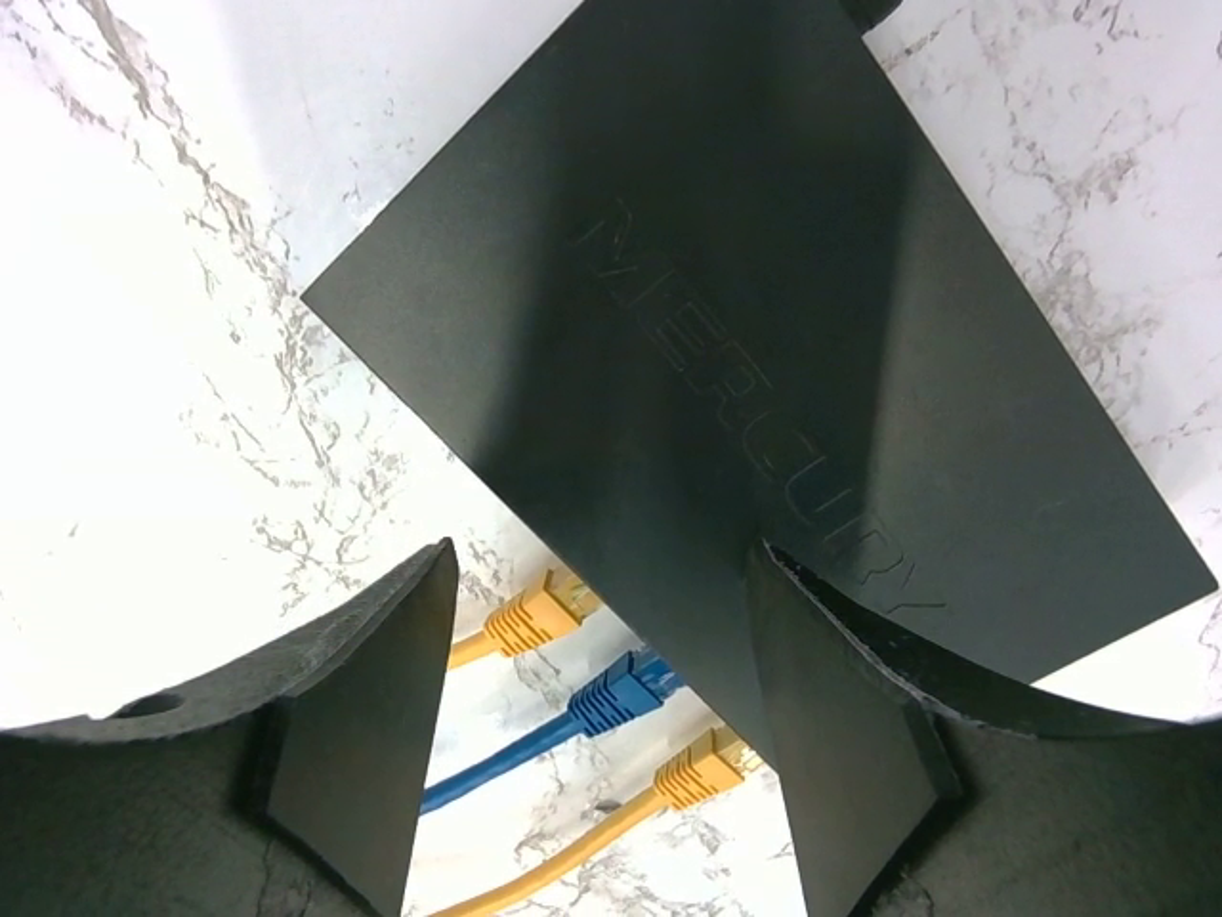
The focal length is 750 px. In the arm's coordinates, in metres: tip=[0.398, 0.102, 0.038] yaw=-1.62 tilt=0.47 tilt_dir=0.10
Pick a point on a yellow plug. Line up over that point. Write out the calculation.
Yellow plug: pixel (526, 616)
Where the gripper would land: (599, 553)
Gap right in the image ≈ -0.018 m
Gap up in the image ≈ -0.023 m
Image right, in the arm's axes = (cos(yaw), sin(yaw)) = (cos(-1.62), sin(-1.62)) = (-0.049, -0.999)
Image up, in the arm's axes = (-sin(yaw), cos(yaw)) = (0.999, -0.049)
Move = gap right * image right + gap up * image up = -0.018 * (-0.049, -0.999) + (-0.023) * (0.999, -0.049) = (-0.022, 0.019) m
Target = tip + move = (0.398, 0.102) + (-0.022, 0.019) = (0.376, 0.121) m
Distance to move = sqrt((-0.022)^2 + 0.019^2) = 0.029 m
Lined up already (within 0.02 m)? 0.029 >= 0.02, so no
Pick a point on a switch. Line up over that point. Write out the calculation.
Switch: pixel (764, 325)
Where the gripper would land: (599, 553)
Gap right in the image ≈ 0.030 m
Gap up in the image ≈ 0.048 m
Image right, in the arm's axes = (cos(yaw), sin(yaw)) = (cos(-1.62), sin(-1.62)) = (-0.049, -0.999)
Image up, in the arm's axes = (-sin(yaw), cos(yaw)) = (0.999, -0.049)
Move = gap right * image right + gap up * image up = 0.030 * (-0.049, -0.999) + 0.048 * (0.999, -0.049) = (0.046, -0.032) m
Target = tip + move = (0.398, 0.102) + (0.046, -0.032) = (0.444, 0.070) m
Distance to move = sqrt(0.046^2 + (-0.032)^2) = 0.056 m
Lined up already (within 0.02 m)? 0.056 >= 0.02, so no
